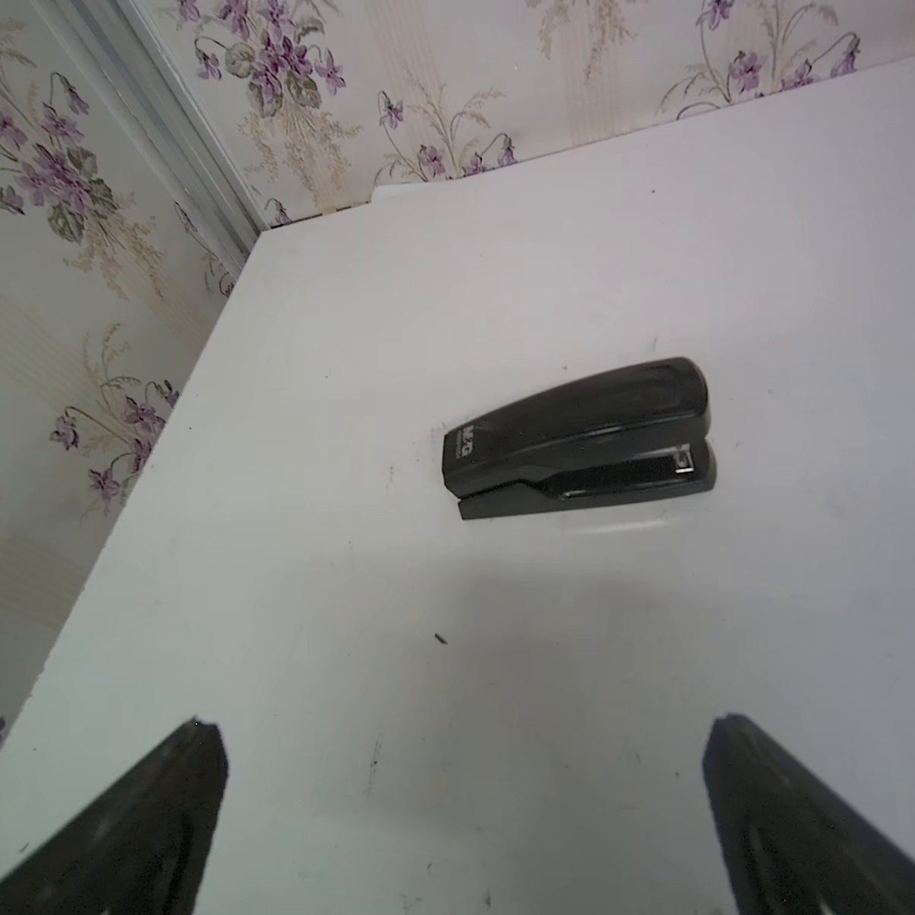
EE-frame delta to the black stapler - Right by 4.0 centimetres, then up by 0.8 centimetres, then forward by 10.5 centimetres
